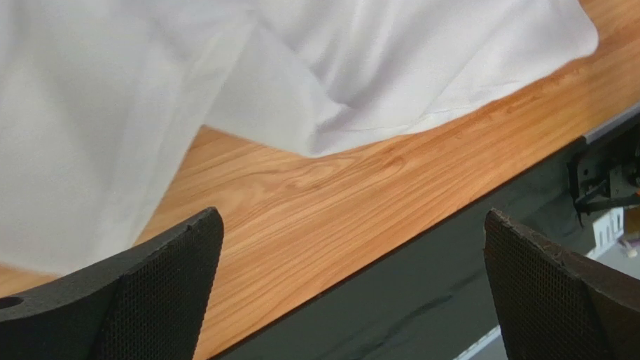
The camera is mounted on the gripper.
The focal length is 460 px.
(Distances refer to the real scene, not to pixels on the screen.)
Pixel (314, 246) lies at a distance from pixel (310, 10) of about 13.7 centimetres.
Comparing how far pixel (284, 189) and pixel (402, 255) are from the camera, the farther is pixel (402, 255).
The range from the camera to pixel (56, 54) is 19.8 centimetres.
The nearer to the camera, of pixel (314, 246) and pixel (310, 10), is pixel (310, 10).
